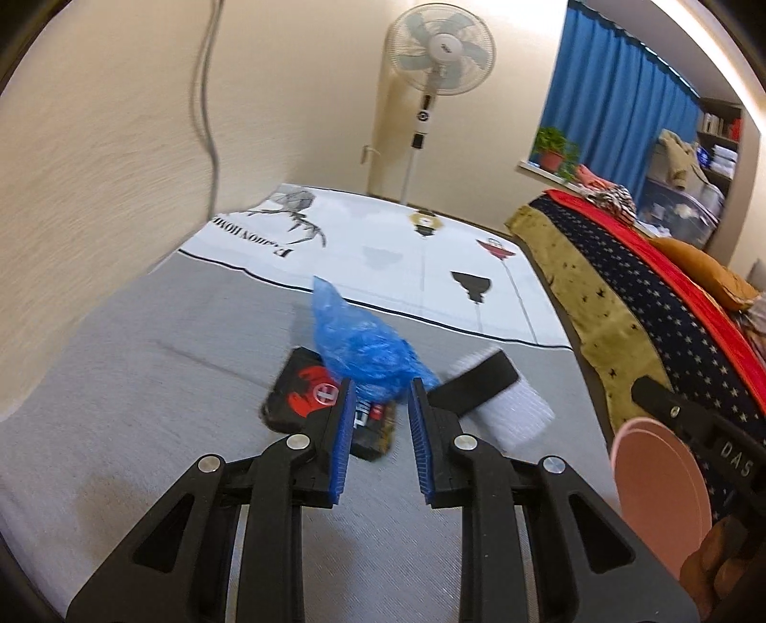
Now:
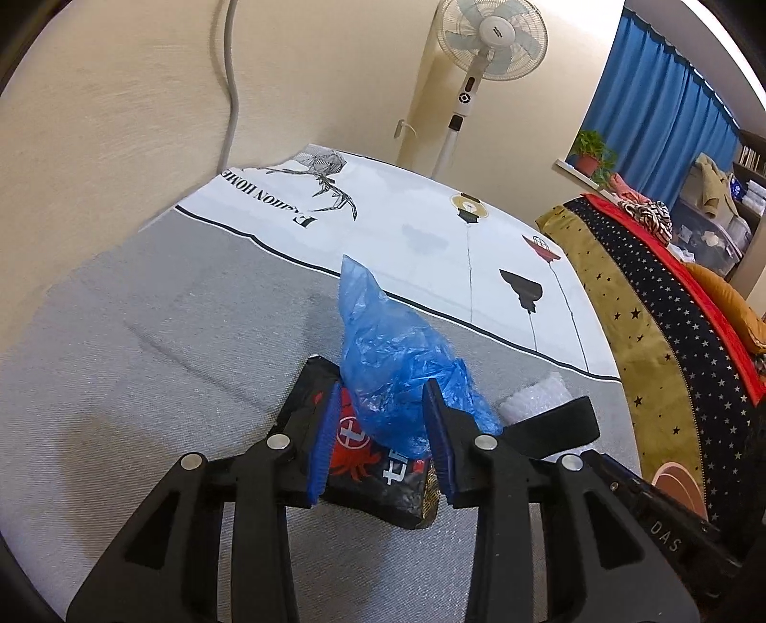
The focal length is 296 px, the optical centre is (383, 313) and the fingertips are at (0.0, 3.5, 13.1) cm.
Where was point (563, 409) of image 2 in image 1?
[483, 364]
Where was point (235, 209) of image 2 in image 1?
[226, 248]
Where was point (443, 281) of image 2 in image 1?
[397, 286]
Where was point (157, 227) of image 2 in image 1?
[163, 268]
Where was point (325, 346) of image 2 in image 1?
[304, 341]
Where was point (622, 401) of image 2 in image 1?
[573, 365]
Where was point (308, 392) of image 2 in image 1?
[294, 375]
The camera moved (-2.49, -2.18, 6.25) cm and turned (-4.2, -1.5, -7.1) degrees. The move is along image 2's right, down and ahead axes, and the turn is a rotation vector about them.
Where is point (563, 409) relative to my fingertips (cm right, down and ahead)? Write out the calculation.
Same point in image 1: (483, 364)
Lens distortion: too large to triangulate
Depth by eye ≈ 12.7 cm
Right of the camera ≈ 9.4 cm
Down from the camera ≈ 5.0 cm
Offset = (right, down, depth) - fingertips = (9.4, 5.0, 12.7) - (0.0, 3.5, 13.1) = (9.4, 1.5, -0.4) cm
Between the fingers? no
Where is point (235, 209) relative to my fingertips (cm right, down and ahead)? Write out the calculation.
Same point in image 1: (226, 248)
Lens distortion: too large to triangulate
Depth by eye ≈ 24.5 cm
Right of the camera ≈ -14.1 cm
Down from the camera ≈ -9.9 cm
Offset = (right, down, depth) - fingertips = (-14.1, -9.9, 24.5) - (0.0, 3.5, 13.1) = (-14.1, -13.4, 11.4) cm
Between the fingers? no
